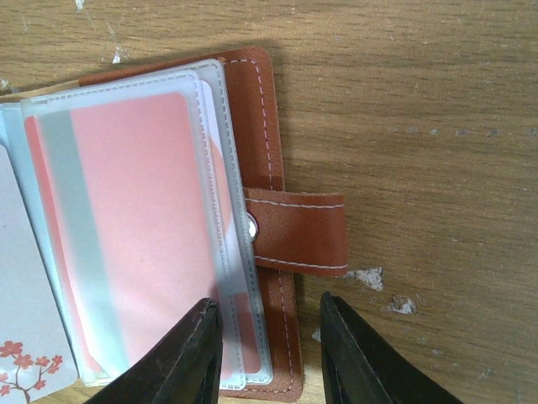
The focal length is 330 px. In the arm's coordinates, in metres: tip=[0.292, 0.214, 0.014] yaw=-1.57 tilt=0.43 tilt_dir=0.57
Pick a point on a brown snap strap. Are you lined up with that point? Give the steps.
Brown snap strap: at (298, 232)
Spot straight below the gripper: (272, 316)
Gap right in the image ≈ 0.009 m
Gap up in the image ≈ 0.026 m
Image right, in the arm's axes = (cos(yaw), sin(yaw)) = (cos(-1.57), sin(-1.57)) = (0.001, -1.000)
Image up, in the arm's axes = (-sin(yaw), cos(yaw)) = (1.000, 0.001)
Move = gap right × image right + gap up × image up = 0.009 × (0.001, -1.000) + 0.026 × (1.000, 0.001) = (0.026, -0.009) m
Goal = tip + move = (0.292, 0.214) + (0.026, -0.009) = (0.318, 0.205) m
Distance to move = √(0.026² + (-0.009)²) = 0.028 m
Lined up (within 0.02 m)? 0.028 ≥ 0.02, so no
